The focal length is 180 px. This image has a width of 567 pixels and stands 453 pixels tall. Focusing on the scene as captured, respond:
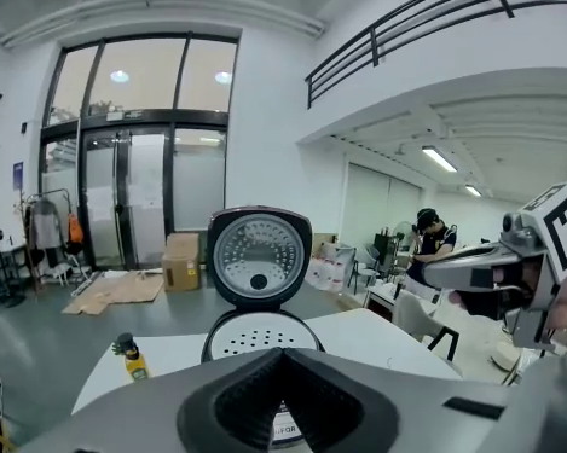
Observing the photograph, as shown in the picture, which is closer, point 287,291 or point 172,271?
point 287,291

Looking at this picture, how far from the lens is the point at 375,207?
4281 millimetres

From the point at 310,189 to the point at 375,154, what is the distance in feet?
6.464

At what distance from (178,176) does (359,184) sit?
3.656 metres

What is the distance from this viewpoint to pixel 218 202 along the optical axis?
3118 mm

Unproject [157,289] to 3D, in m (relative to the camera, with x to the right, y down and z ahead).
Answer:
(-1.778, 0.827, 2.150)

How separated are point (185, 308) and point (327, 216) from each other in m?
2.980

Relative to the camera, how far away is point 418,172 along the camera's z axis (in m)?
4.545

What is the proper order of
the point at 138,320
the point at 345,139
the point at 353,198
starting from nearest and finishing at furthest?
the point at 138,320 < the point at 345,139 < the point at 353,198

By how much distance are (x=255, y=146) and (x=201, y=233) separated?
5.787 ft

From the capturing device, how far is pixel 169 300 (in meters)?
1.971

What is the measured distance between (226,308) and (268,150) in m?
2.586

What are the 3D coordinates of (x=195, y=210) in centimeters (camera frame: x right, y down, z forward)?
(-151.6, -30.4, 300.2)

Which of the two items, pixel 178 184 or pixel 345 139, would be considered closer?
pixel 178 184

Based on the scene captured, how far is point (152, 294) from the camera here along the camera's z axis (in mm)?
2014

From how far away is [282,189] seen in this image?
3270mm

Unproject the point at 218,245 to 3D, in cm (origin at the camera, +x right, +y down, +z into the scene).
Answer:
(-15.6, 4.4, 42.1)

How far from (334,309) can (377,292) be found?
785 mm

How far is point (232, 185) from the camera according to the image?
9.796 ft

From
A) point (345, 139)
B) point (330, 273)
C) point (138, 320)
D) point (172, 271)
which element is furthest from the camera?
point (345, 139)

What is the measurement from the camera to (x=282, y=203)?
10.834 ft

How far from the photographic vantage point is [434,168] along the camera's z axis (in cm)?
382.1

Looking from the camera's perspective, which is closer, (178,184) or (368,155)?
(178,184)
